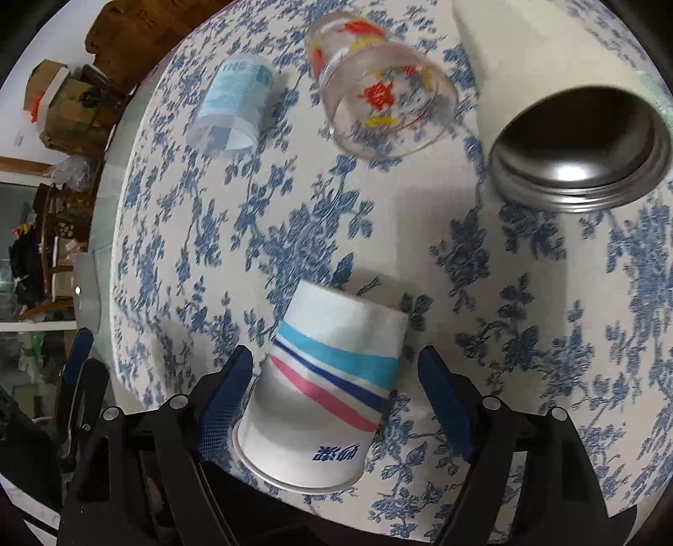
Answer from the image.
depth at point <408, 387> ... 0.129 m
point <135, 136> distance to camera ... 0.354 m
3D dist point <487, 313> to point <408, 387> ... 0.057 m
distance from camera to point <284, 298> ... 0.164 m
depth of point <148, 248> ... 0.260 m
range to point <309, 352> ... 0.091 m
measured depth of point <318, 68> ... 0.102 m
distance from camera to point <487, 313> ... 0.113 m
